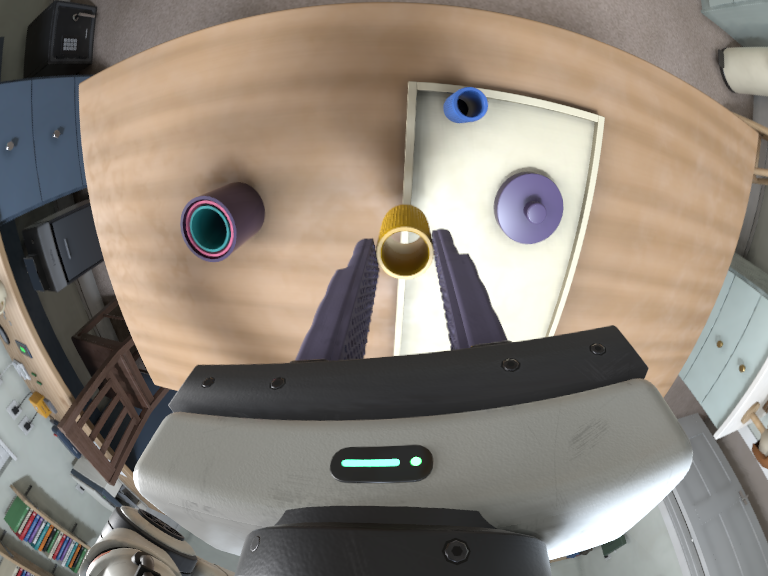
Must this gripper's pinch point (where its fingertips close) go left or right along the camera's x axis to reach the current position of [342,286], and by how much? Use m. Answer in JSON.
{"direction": "left", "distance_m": 0.033}

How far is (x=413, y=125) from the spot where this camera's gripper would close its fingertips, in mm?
132

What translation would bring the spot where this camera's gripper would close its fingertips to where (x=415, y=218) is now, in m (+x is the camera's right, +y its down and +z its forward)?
(0.008, -0.023, 0.006)

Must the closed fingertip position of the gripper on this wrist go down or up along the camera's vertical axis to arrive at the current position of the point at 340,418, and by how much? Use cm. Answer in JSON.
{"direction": "down", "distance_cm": 5.3}

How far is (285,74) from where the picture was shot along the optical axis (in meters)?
0.252

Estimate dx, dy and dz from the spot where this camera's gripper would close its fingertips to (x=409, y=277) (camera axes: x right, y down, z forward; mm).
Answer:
(3, 17, 2)

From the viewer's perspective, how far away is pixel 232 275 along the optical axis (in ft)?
1.186

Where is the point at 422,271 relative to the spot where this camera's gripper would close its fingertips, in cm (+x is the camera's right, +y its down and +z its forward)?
(1.1, 1.4, -0.1)

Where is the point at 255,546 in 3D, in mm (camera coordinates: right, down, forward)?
(-21, 42, 36)

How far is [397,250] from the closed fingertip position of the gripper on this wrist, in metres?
0.038

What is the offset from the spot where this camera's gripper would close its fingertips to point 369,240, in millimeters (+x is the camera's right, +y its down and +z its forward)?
(-23, -6, -7)

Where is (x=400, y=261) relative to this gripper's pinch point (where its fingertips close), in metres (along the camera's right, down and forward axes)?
(-0.002, 0.005, 0.021)

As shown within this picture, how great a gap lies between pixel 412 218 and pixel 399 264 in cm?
3.4

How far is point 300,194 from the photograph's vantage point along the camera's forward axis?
311 mm

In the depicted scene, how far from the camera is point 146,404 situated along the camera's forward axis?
120.2cm

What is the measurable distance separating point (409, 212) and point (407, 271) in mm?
44

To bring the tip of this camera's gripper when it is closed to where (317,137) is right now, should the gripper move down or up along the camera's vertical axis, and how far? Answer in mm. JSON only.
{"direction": "up", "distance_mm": 123}

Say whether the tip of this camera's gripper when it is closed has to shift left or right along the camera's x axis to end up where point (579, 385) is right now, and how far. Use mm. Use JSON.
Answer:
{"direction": "right", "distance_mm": 29}

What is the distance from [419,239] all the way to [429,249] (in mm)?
56

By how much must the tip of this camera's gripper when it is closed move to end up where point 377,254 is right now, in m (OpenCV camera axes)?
(-0.018, 0.003, -0.004)
